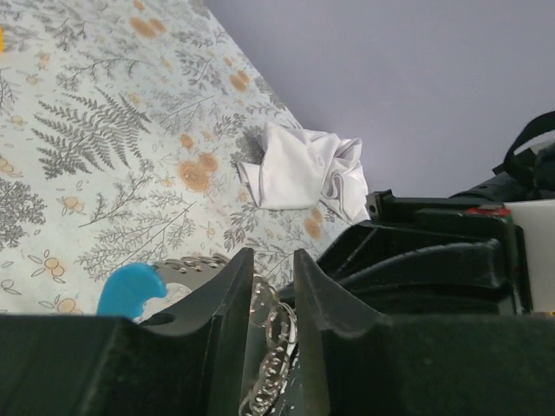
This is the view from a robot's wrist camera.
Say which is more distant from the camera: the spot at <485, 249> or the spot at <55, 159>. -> the spot at <55, 159>
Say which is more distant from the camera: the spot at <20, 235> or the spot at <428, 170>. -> The more distant is the spot at <428, 170>.
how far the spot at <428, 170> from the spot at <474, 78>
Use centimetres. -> I get 19 centimeters.
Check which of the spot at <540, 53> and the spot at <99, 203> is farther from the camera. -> The spot at <540, 53> is further.
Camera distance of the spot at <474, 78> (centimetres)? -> Estimated at 62 centimeters.
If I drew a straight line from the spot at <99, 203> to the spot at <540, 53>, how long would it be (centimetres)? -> Just about 72 centimeters.
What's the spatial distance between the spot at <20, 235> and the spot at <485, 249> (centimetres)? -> I get 31 centimeters.
